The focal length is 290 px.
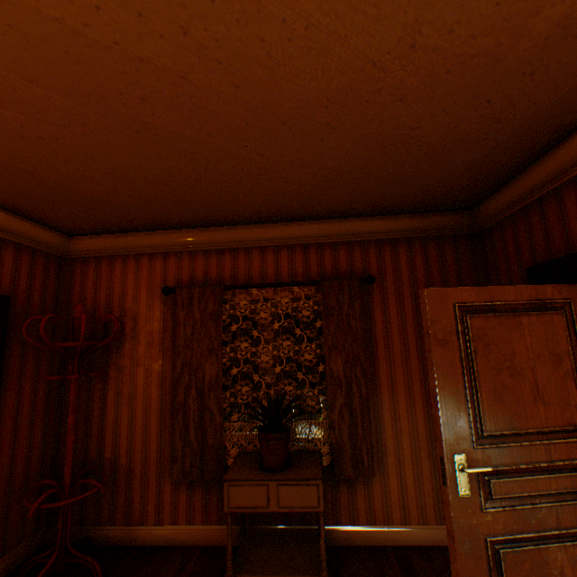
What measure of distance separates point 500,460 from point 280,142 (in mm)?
2465

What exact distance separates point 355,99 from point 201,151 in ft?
3.34

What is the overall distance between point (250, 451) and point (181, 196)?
2.48m

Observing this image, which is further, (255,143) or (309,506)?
(309,506)

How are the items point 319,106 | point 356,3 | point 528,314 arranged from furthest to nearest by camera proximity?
point 528,314 > point 319,106 > point 356,3

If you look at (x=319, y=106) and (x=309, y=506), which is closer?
(x=319, y=106)

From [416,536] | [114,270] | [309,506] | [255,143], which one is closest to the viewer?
[255,143]

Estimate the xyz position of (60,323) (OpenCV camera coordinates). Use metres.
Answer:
(-2.56, 0.39, 3.24)

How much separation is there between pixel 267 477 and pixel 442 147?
2.77m

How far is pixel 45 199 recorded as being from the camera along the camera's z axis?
2467 mm

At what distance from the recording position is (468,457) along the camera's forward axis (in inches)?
71.6

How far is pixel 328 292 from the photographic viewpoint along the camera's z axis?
3.00 meters

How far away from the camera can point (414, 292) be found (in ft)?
10.0

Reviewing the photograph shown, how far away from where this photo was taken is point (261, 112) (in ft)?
5.27

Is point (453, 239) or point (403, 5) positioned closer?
point (403, 5)

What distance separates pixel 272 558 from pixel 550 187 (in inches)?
143

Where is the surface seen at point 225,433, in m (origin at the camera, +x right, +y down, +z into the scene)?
(-3.64, 8.41, 16.77)

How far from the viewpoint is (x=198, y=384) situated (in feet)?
9.66

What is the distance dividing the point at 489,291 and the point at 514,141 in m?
1.03

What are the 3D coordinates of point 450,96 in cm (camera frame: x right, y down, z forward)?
(87, -103, 155)

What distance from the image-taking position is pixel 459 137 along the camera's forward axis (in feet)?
6.20

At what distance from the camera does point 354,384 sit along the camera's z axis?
2.83m

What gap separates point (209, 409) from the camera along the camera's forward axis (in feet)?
9.47
